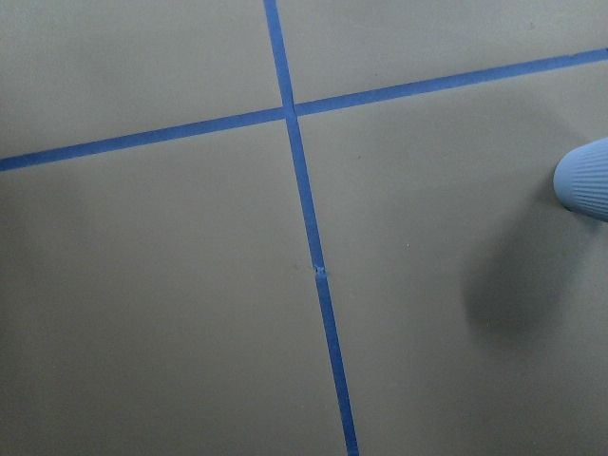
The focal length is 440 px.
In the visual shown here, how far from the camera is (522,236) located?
1.230 feet

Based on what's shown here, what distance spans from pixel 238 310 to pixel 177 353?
65 millimetres

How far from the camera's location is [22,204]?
361 millimetres

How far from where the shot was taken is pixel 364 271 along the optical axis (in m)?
0.37

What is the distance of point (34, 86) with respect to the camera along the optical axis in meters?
0.35

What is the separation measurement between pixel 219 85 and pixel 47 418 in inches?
12.57

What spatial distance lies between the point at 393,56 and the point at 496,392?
0.30 metres

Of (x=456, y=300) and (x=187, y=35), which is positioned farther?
(x=456, y=300)

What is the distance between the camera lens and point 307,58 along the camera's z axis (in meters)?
0.35

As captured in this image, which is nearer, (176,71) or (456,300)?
(176,71)

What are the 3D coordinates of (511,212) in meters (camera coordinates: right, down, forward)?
(0.175, -0.015, 0.373)

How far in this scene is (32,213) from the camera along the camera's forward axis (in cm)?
36.2

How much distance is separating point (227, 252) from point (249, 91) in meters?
0.13

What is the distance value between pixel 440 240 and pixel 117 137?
0.28 m

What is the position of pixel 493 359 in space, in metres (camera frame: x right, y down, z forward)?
(0.165, 0.112, 0.385)

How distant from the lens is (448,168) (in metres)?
0.37

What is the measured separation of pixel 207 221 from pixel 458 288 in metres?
0.22

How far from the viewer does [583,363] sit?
0.39 meters

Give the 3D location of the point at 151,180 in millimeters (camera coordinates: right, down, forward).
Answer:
(-125, -41, 362)

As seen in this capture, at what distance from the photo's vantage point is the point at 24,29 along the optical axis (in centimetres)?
34.7
